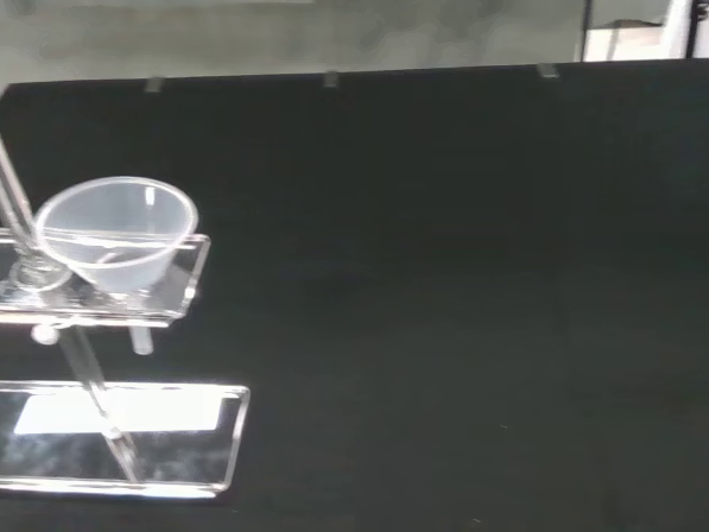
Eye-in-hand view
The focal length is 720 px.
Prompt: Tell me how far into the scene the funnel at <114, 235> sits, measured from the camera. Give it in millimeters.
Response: 465 millimetres

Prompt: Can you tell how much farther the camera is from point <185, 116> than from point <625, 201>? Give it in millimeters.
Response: 173 millimetres

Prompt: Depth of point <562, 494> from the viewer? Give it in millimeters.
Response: 524 millimetres

